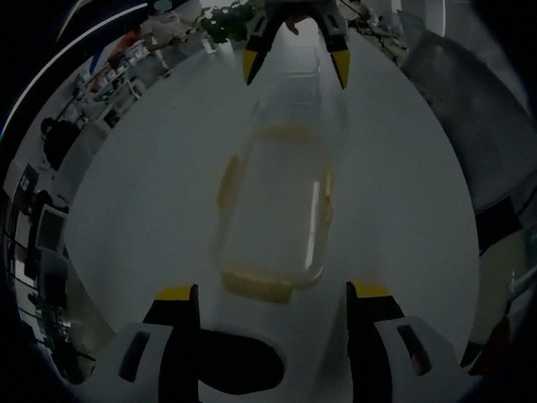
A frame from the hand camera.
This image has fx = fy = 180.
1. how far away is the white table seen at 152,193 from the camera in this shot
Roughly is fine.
9 inches
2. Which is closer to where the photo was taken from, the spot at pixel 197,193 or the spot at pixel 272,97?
The spot at pixel 197,193
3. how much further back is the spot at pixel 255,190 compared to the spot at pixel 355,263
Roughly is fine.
2 inches
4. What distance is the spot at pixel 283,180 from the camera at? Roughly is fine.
7 inches
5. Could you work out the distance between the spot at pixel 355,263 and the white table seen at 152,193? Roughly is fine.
11 inches
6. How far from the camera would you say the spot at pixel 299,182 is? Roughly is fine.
7 inches
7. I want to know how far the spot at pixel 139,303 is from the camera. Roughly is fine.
6 inches
